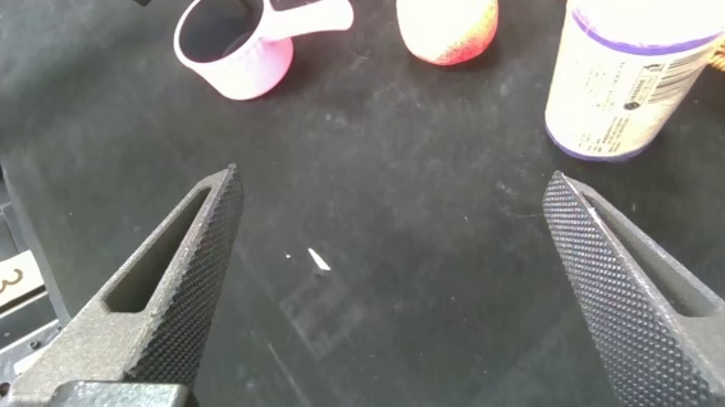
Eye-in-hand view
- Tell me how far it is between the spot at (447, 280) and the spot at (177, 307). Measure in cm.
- 20.4cm
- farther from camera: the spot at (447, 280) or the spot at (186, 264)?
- the spot at (447, 280)
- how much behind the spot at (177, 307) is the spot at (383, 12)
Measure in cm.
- 27.0cm
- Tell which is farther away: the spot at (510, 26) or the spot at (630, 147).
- the spot at (510, 26)
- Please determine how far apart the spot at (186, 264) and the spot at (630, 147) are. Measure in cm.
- 25.0cm
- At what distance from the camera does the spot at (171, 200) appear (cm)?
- 36.0cm
